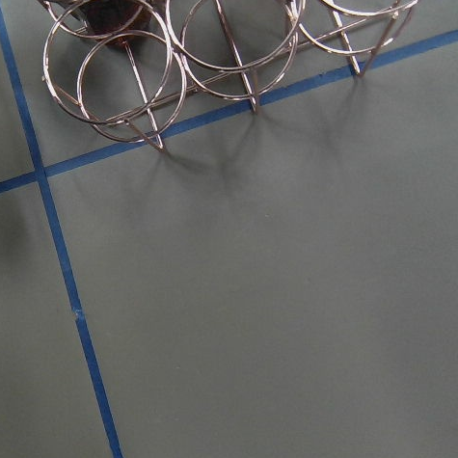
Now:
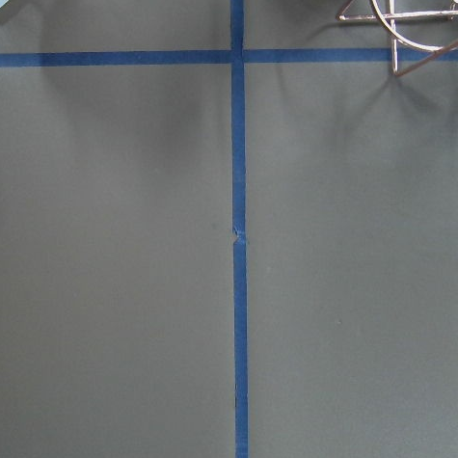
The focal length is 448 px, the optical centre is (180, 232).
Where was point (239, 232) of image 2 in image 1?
[77, 311]
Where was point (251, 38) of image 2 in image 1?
[47, 157]
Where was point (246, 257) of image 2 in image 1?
[88, 329]
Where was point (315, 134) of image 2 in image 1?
[115, 216]
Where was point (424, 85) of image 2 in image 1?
[191, 150]
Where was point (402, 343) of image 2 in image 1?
[238, 374]
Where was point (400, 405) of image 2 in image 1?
[254, 431]
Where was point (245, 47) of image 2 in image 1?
[45, 165]
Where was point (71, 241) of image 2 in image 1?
out of view
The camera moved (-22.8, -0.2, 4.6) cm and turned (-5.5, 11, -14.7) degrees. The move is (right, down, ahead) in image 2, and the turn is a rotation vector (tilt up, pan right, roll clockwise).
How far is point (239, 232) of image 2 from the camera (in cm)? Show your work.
Same point in image 1: (77, 311)
Lens distortion: small
Corrected for the turn = (77, 311) rotated by (5.5, -11, 14.7) degrees = (-29, 230)
Disparity in x = -29 - 239 = -268 px
Pixels from centre = -29 - 180 = -209 px
Depth = (focal length * move right - pixels from centre * move ahead) / disparity = (448 * (-22.8) - (-209) * 4.6) / (-268) = (-10214.4 - (-961.4)) / (-268) = -9253 / (-268) = 34.5 cm
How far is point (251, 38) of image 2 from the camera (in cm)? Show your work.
Same point in image 1: (47, 157)
Lens distortion: small
Corrected for the turn = (47, 157) rotated by (5.5, -11, 14.7) degrees = (-25, 58)
Disparity in x = -25 - 251 = -276 px
Pixels from centre = -25 - 180 = -205 px
Depth = (focal length * move right - pixels from centre * move ahead) / disparity = (448 * (-22.8) - (-205) * 4.6) / (-276) = (-10214.4 - (-943)) / (-276) = -9271.4 / (-276) = 33.6 cm
